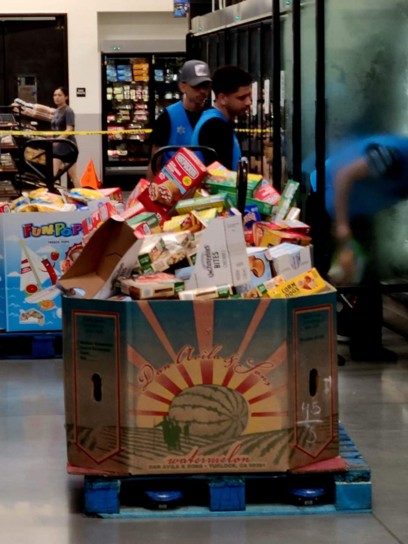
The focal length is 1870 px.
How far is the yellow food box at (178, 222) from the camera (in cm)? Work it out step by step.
Edge pixels: (162, 225), (190, 221)
Actual span ~ 11.6 cm
Apparent span = sqrt((190 - 162)**2 + (225 - 221)**2) = 28 px
Depth = focal length * actual span / apparent span = 1870 * 11.6 / 28 = 774.7 cm
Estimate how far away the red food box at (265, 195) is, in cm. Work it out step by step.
Edge pixels: (255, 190), (280, 198)
Actual span ~ 11.9 cm
Apparent span = sqrt((280 - 255)**2 + (198 - 190)**2) = 26 px
Depth = focal length * actual span / apparent span = 1870 * 11.9 / 26 = 855.9 cm
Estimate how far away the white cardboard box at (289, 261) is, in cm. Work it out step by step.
Edge pixels: (267, 257), (312, 257)
Actual span ~ 17.6 cm
Apparent span = 312 - 267 = 45 px
Depth = focal length * actual span / apparent span = 1870 * 17.6 / 45 = 731.4 cm
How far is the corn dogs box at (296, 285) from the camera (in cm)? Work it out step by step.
Edge pixels: (269, 297), (319, 273)
Actual span ~ 20.1 cm
Apparent span = sqrt((319 - 269)**2 + (297 - 273)**2) = 55 px
Depth = focal length * actual span / apparent span = 1870 * 20.1 / 55 = 683.4 cm
